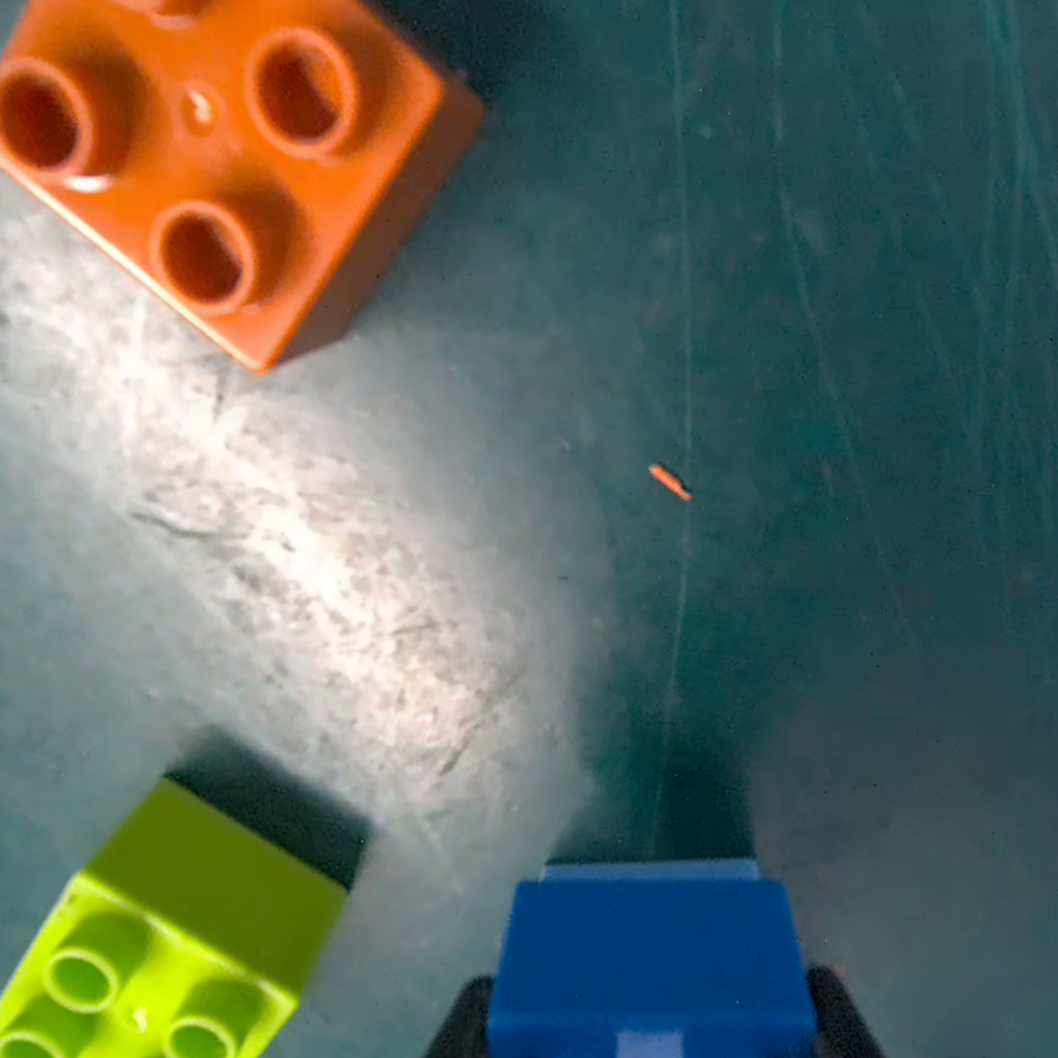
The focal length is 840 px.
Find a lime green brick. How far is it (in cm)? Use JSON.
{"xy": [148, 1002], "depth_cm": 10.8}
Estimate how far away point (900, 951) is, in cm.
12.6
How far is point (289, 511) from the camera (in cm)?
10.5
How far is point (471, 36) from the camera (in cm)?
8.7
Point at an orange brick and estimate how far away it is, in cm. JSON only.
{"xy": [223, 117], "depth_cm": 7.4}
